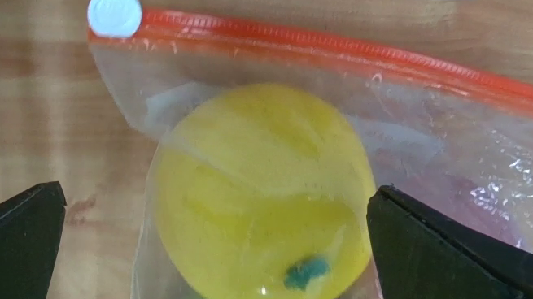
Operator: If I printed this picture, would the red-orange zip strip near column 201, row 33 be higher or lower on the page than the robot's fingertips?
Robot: In the picture, the red-orange zip strip near column 201, row 33 appears higher than the robot's fingertips.
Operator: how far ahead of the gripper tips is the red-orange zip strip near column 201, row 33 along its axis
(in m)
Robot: The red-orange zip strip near column 201, row 33 is 0.088m ahead.
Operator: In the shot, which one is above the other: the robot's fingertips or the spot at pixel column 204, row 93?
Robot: In the shot, the spot at pixel column 204, row 93 is above the robot's fingertips.
